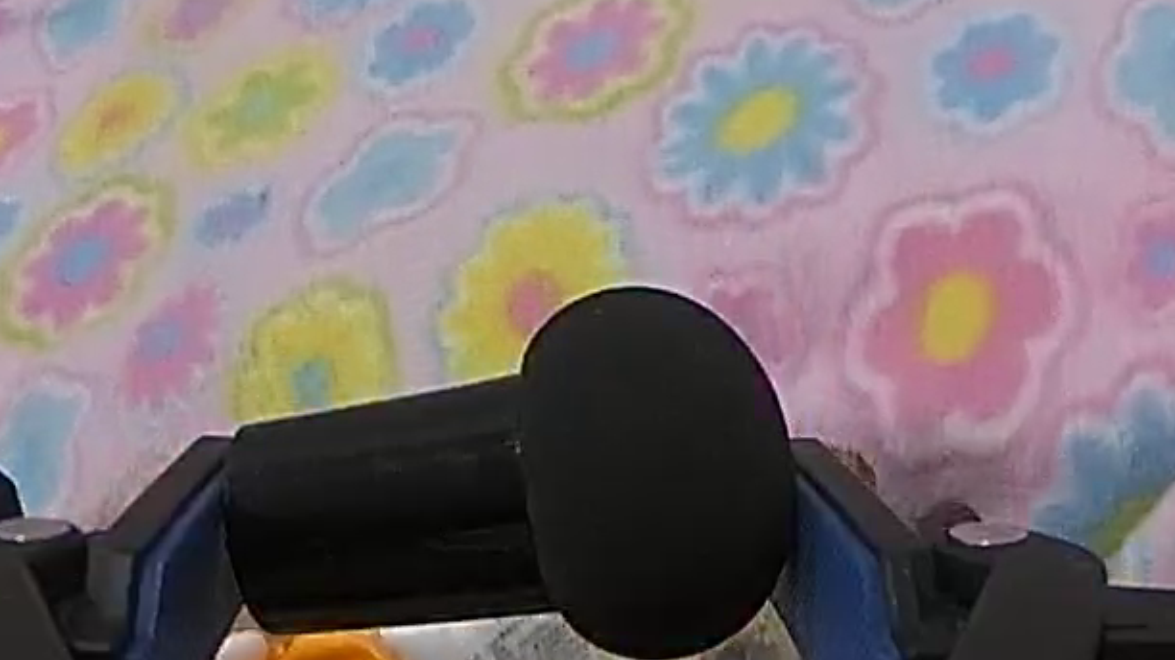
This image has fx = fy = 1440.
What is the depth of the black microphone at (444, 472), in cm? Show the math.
True size ≈ 5.0 cm
Opposite edges: (225, 472), (793, 472)
Apparent size = 793 - 225 = 568 px
Depth = focal length * true size / apparent size = 1440 * 5.0 / 568 = 12.7 cm
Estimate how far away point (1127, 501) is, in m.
0.290
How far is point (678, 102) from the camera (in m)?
0.426
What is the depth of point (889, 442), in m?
0.321
